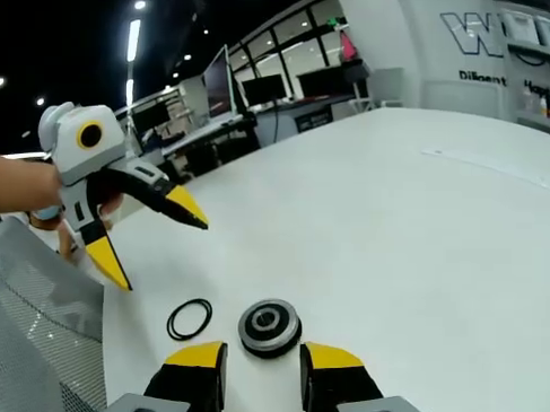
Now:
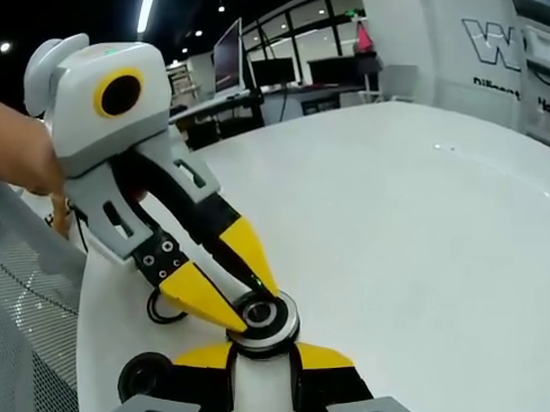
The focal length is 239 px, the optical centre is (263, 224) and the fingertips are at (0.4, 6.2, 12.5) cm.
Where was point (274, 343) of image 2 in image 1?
[281, 344]
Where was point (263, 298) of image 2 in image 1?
[268, 306]
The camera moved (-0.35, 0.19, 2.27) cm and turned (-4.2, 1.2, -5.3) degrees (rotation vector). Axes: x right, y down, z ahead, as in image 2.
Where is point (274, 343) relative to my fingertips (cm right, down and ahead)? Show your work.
In image 1: (281, 344)
Lens distortion: too large to triangulate
Estimated depth ≈ 11.4 cm
Right of the camera ≈ 0.5 cm
Down from the camera ≈ 6.2 cm
From the fingertips = (right, down, depth) - fingertips = (0.5, 6.2, 11.4) - (0.4, 6.2, 12.5) = (0.1, 0.0, -1.1) cm
Between the fingers? yes
